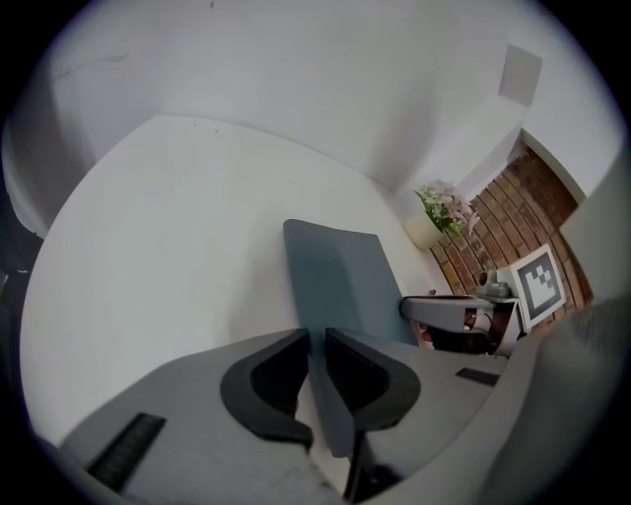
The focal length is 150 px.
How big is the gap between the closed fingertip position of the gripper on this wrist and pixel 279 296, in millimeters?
44

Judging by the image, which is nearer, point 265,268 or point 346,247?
point 265,268

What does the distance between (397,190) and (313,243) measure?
2.249 feet

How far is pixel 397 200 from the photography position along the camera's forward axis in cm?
58.6

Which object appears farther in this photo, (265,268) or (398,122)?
(398,122)

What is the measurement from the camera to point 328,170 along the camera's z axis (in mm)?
346

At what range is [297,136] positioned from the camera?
1.145ft

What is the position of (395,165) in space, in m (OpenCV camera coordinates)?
(0.313, -0.348, 0.509)

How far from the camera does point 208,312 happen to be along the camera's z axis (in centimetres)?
8.6

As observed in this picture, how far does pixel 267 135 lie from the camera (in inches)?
11.94

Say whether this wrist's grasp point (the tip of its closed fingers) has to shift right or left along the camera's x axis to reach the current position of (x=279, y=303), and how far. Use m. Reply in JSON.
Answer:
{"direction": "left", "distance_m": 0.039}

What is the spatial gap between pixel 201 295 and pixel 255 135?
353 millimetres

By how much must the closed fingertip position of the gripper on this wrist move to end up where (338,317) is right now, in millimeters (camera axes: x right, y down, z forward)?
(12, 9, 23)

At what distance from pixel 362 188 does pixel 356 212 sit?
0.162 meters

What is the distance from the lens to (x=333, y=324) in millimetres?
128

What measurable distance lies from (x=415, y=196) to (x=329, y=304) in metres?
0.709

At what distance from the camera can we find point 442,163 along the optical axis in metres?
0.479

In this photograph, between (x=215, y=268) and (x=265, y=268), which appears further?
(x=265, y=268)

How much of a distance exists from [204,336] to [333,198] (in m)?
0.265

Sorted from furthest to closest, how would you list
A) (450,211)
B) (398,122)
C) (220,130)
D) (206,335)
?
(398,122)
(450,211)
(220,130)
(206,335)

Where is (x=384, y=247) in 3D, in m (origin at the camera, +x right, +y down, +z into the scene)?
(0.123, -0.009, 0.263)

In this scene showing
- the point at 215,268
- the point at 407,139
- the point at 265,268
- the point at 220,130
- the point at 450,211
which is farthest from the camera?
the point at 407,139

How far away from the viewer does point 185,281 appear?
8.7 centimetres

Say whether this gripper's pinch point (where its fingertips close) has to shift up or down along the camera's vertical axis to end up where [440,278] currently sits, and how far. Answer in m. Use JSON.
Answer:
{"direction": "down", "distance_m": 0.027}

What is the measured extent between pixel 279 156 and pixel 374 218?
239 millimetres

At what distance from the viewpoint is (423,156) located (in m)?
0.484

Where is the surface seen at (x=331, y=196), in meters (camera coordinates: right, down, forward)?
(0.026, -0.102, 0.267)
